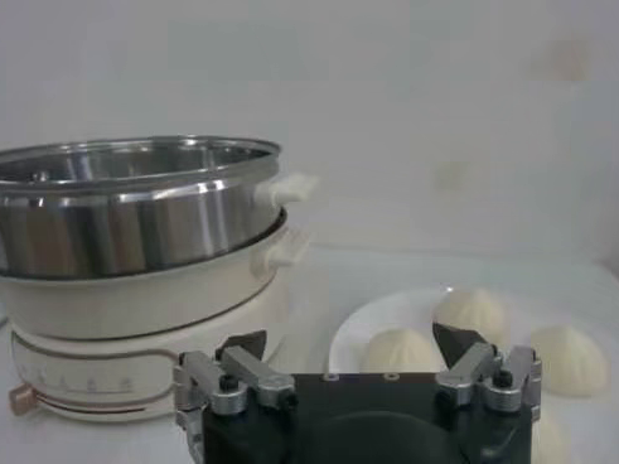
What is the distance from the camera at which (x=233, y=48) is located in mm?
724

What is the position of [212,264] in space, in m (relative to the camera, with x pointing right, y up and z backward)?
(-0.081, -0.027, -0.353)

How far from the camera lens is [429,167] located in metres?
0.705

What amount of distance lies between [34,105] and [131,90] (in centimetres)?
21.4

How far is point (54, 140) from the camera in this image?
84.8cm

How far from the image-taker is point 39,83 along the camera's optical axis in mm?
820

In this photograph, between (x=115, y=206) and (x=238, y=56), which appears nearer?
(x=115, y=206)

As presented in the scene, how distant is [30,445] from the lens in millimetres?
361

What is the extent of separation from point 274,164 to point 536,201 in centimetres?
49.9

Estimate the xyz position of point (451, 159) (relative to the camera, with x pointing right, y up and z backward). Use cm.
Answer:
(24.2, 12.2, -69.3)

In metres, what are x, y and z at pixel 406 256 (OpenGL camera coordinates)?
(0.175, -0.044, -0.739)

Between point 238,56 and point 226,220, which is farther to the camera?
point 238,56

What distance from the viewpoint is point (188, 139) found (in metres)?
0.569

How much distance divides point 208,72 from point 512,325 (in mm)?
635

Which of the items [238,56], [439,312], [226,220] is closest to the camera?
[226,220]

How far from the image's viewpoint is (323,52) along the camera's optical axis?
2.273 ft

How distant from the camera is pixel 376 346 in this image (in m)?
0.409

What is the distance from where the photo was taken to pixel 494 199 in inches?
27.37

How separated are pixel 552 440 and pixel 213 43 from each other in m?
0.736

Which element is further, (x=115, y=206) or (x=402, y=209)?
(x=402, y=209)

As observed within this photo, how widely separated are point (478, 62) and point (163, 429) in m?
0.654

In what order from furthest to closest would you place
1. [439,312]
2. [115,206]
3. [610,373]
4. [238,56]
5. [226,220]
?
[238,56]
[439,312]
[610,373]
[226,220]
[115,206]

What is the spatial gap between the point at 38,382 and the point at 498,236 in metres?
0.673
